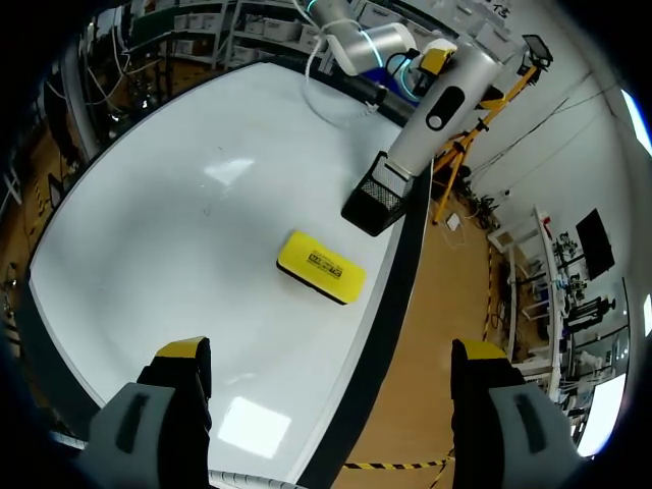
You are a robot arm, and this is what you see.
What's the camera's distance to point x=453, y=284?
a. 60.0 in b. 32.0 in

a

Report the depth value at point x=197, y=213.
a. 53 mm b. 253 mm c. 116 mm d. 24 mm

b

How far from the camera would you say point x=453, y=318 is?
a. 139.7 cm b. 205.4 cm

a

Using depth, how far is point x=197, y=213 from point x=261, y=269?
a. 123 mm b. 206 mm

a

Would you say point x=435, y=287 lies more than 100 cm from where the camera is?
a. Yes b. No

a

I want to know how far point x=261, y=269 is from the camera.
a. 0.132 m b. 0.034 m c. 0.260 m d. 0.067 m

c

